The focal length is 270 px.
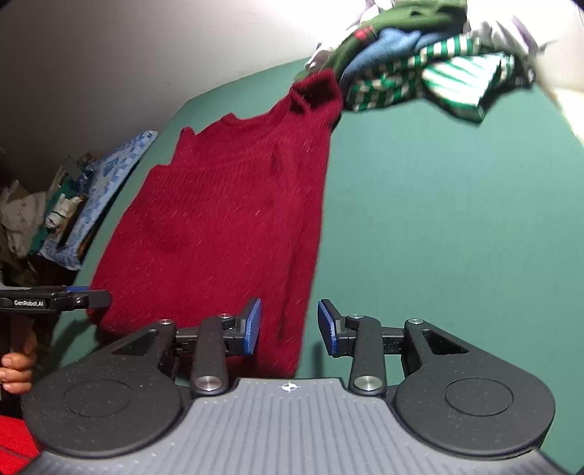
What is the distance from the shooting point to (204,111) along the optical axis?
1.757 feet

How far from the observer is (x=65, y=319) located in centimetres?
34.2

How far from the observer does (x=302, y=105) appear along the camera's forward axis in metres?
0.302

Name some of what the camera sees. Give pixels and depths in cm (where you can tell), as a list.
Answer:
- blue patterned cloth [106, 183]: 59.8 cm
- sweater [226, 219]

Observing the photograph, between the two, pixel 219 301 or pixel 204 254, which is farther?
pixel 204 254

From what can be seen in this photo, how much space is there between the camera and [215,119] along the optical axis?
480mm

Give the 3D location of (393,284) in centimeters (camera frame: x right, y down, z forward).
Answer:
(7.6, 3.5, 18.8)

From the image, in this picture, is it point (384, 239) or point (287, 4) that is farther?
point (287, 4)

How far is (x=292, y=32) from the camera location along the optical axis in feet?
1.557

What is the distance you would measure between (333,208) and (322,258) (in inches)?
2.07

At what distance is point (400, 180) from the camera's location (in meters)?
0.237

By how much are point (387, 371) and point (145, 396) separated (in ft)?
0.500

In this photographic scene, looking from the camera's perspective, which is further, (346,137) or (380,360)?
(346,137)

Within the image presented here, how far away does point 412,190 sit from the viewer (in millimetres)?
226

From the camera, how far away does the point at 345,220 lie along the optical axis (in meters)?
0.236

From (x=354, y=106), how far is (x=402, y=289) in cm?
24.6

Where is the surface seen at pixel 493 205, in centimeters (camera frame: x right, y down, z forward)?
(17.4, -2.7, 18.4)

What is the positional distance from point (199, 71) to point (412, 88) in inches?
21.55
